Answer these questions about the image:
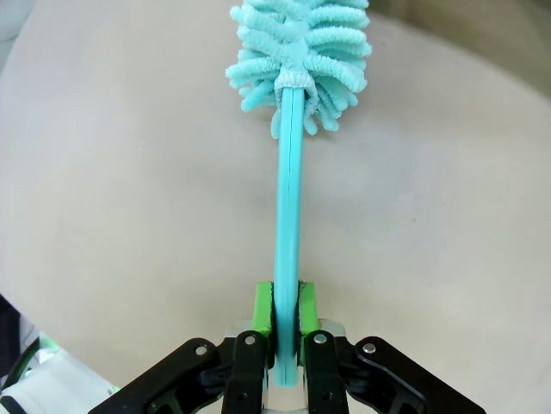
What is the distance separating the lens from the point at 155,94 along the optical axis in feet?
0.786

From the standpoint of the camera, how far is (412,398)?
0.257 ft

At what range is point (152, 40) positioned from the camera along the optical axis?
9.45 inches

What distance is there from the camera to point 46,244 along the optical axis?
0.847ft

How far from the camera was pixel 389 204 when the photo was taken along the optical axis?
0.219 meters

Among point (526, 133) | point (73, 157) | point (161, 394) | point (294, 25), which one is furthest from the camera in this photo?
point (73, 157)

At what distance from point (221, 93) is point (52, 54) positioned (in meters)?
0.235

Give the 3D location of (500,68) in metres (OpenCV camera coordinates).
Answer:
(0.191, -0.126, 0.204)

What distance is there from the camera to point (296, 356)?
0.417 feet

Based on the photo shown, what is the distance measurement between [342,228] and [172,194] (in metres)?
0.134

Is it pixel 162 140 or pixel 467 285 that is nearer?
pixel 467 285

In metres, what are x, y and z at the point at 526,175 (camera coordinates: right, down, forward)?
(0.204, -0.031, 0.203)

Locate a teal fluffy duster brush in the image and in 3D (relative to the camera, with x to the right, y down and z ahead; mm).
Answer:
[290,208], at (4, -2, 130)

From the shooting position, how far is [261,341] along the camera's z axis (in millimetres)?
105

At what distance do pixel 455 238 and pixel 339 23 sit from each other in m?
0.172

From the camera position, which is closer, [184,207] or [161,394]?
[161,394]

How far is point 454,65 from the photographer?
8.25 inches

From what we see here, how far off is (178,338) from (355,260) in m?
0.159
